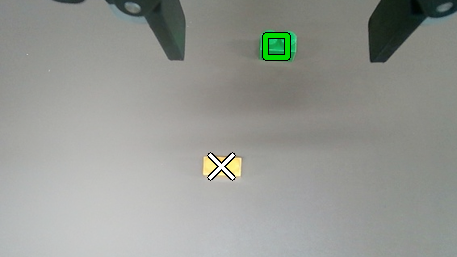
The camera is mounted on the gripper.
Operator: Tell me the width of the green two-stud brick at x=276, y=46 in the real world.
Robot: Around 0.064 metres across.
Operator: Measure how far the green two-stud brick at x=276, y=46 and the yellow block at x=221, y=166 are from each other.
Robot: About 0.231 metres.
